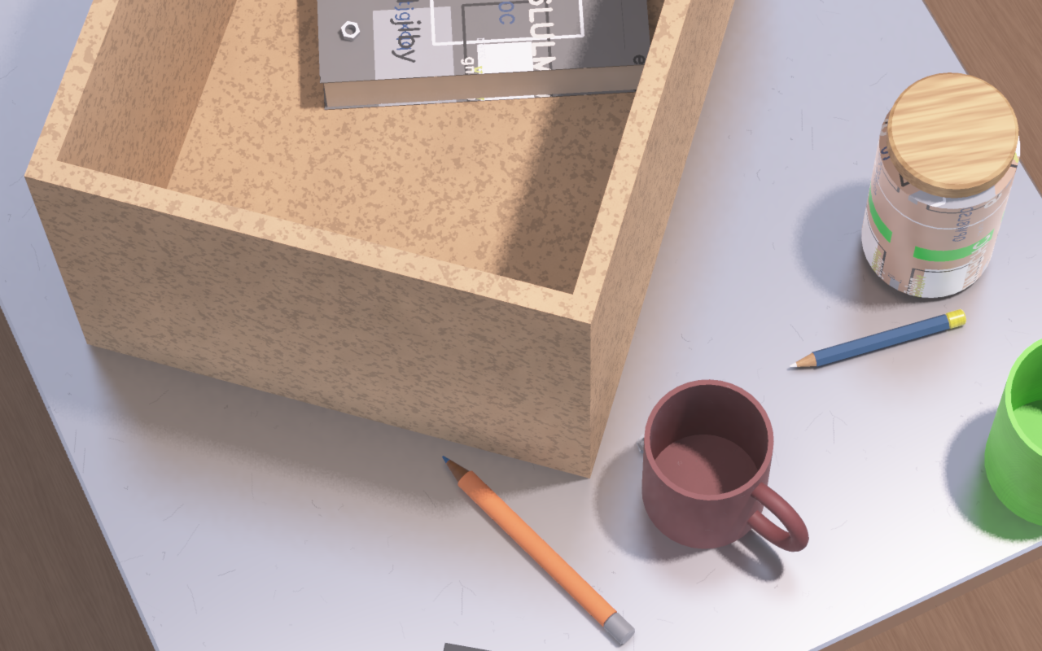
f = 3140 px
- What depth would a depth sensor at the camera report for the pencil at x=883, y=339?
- 178 centimeters
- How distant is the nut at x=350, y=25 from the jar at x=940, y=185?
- 37 centimeters
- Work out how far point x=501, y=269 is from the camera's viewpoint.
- 181 centimeters
